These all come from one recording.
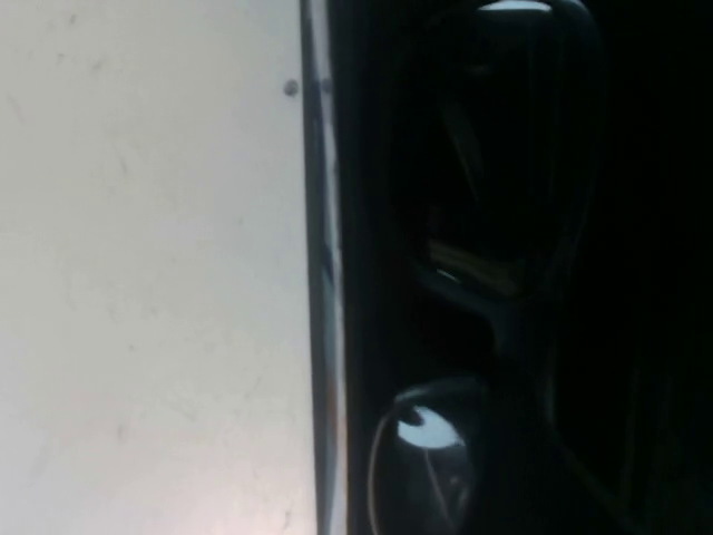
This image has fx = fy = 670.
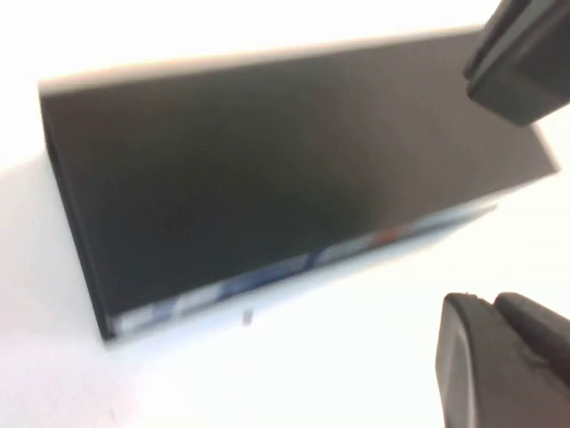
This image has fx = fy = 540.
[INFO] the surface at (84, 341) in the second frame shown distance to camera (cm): 19.2
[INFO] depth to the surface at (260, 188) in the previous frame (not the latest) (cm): 15.1
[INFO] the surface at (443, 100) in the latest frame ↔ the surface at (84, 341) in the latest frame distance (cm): 16.1
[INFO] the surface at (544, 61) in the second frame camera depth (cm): 12.9
